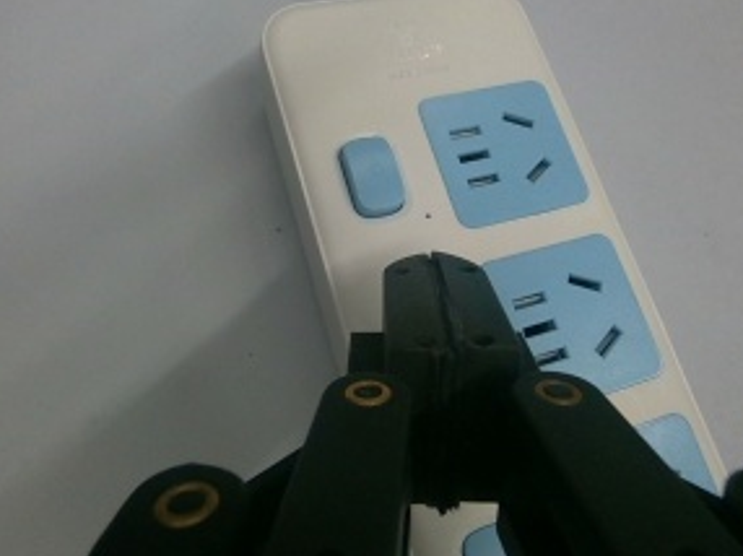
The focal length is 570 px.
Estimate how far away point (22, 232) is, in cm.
14.0
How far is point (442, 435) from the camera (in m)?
0.079
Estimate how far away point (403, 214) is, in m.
0.126
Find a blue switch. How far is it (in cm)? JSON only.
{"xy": [367, 157], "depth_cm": 12.7}
